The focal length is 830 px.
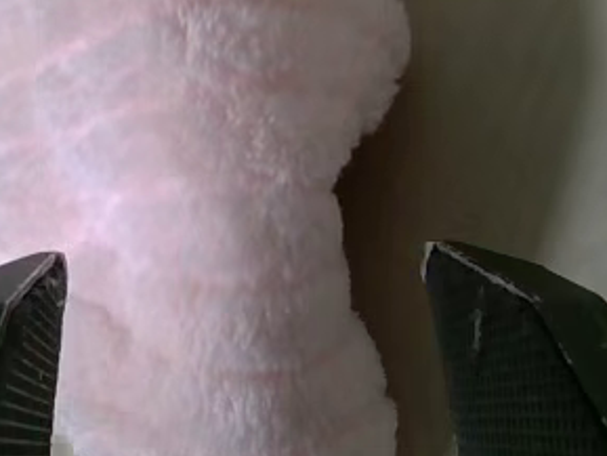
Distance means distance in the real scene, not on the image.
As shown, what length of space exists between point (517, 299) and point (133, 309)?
0.069 m

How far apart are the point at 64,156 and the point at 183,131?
0.031 m

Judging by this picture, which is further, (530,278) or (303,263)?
(303,263)

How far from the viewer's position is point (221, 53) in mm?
124

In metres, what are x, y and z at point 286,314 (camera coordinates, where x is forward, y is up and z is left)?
(0.122, -0.012, 0.002)

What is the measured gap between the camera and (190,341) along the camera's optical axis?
0.126 meters

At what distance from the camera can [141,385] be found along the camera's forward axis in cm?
13.4

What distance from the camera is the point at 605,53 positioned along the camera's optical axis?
4.87 inches

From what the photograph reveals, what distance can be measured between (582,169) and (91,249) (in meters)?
0.080

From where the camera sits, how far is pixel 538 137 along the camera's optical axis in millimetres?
129

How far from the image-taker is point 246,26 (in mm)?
124

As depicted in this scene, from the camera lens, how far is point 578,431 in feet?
0.238

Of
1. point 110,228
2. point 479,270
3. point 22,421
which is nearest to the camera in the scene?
point 22,421

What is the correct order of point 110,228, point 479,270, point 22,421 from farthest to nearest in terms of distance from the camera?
point 110,228 > point 479,270 > point 22,421

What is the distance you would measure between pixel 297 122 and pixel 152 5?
3.0 centimetres

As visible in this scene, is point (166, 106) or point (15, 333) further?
point (166, 106)

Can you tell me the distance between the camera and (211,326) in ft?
0.406

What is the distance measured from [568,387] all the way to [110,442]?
89 mm

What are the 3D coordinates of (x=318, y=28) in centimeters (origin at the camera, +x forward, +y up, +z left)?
(12.9, 3.1, -0.2)

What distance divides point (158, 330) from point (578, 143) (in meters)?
0.068

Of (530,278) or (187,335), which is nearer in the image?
(530,278)

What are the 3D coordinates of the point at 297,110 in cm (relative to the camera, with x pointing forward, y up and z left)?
(12.6, 1.8, 0.1)

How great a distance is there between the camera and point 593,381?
0.240ft
